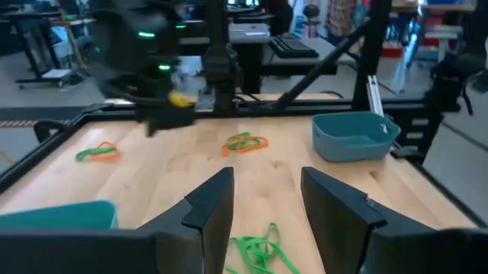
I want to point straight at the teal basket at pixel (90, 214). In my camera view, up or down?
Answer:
Down
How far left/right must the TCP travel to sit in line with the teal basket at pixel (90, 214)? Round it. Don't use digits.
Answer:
Left twenty centimetres
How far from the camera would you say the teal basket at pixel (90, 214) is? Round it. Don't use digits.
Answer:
Thirty centimetres
